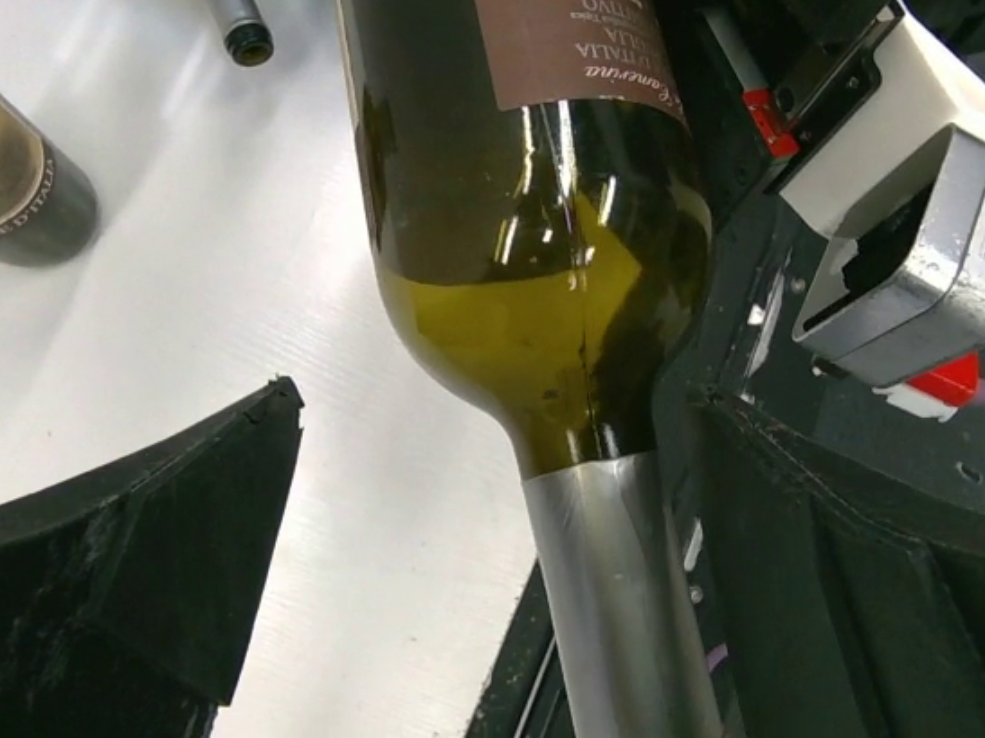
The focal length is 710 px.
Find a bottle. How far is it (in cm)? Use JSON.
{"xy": [542, 225], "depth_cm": 12.1}
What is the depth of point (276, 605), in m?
0.430
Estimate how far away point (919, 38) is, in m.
0.142
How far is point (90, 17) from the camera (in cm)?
46.9
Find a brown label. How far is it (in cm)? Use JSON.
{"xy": [569, 31], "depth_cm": 12.8}
